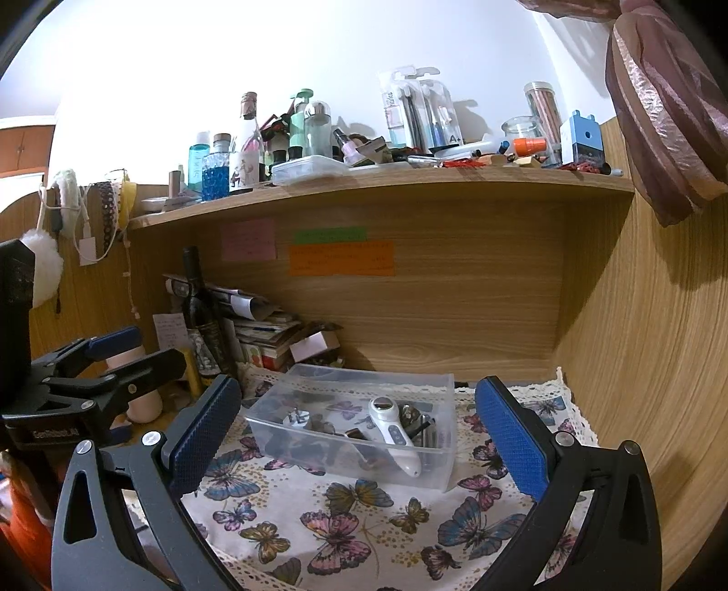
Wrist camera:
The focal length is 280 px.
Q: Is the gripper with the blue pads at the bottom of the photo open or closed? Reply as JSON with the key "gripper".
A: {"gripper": "open"}
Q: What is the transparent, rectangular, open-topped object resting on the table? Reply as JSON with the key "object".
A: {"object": "clear plastic box"}
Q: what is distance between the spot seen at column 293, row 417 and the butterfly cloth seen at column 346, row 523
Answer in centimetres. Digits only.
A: 18.1
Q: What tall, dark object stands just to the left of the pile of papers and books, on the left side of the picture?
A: a dark bottle
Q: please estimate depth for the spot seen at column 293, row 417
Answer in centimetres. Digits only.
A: 37.8
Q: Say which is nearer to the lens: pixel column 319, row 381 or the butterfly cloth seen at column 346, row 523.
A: butterfly cloth seen at column 346, row 523
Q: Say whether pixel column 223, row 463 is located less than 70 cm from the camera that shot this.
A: Yep
